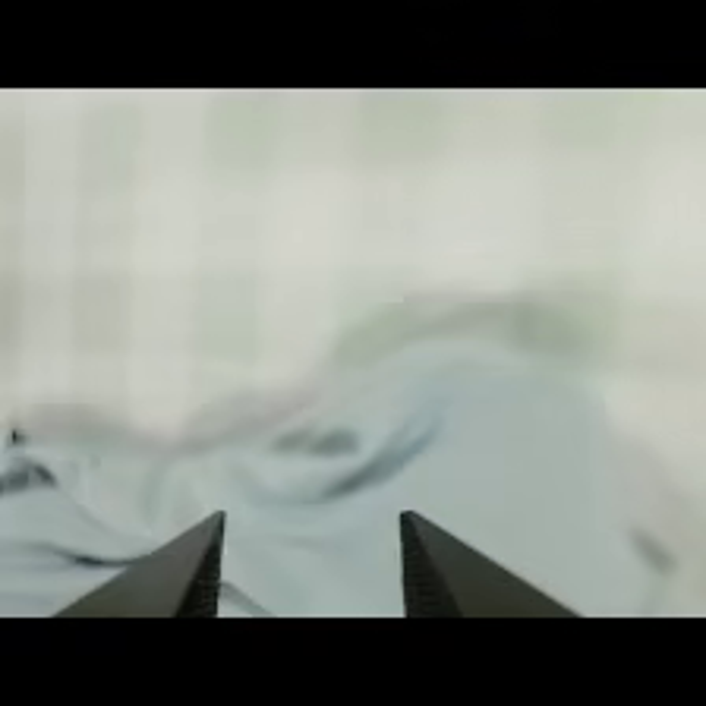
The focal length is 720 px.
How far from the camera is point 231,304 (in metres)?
0.364

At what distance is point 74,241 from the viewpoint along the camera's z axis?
1.348 ft

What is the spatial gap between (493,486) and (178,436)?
169 mm

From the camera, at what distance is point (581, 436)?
293mm

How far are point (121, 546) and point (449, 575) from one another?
299 millimetres

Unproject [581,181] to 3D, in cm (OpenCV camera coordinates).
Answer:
(10.8, -8.3, 28.4)

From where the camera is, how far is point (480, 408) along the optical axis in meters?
0.311

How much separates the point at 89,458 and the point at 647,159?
319 millimetres

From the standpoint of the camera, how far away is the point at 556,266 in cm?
29.1

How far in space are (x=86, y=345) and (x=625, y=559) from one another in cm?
29.7

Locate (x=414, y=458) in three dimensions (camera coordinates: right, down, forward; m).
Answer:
(0.049, 0.030, 0.328)

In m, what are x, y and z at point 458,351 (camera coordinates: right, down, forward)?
(0.066, -0.018, 0.313)

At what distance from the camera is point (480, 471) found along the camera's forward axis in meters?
0.314

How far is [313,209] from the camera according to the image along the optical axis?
1.111ft

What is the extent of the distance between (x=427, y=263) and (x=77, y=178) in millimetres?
211

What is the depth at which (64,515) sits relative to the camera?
16.93 inches

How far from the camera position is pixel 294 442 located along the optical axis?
356mm

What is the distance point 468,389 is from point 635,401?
0.066 metres

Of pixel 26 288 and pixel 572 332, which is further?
pixel 26 288
